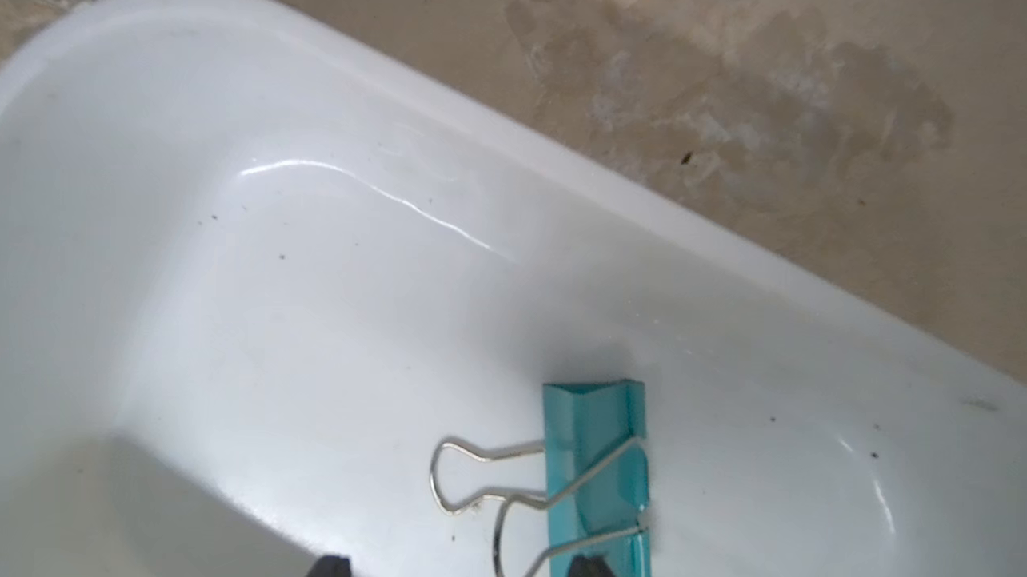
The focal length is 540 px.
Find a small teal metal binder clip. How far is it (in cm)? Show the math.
Position in the image: (594, 499)
Opposite edges: (440, 506), (648, 495)
Size in the image = sqrt((648 - 440)^2 + (506 - 495)^2) = 208 px
Actual size ≈ 5.9 cm
Distance = focal length * actual size / size in the image = 540 * 5.9 / 208 = 15.3 cm
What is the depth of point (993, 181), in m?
0.151
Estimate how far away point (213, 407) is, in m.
0.164
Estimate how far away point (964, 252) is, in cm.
15.2
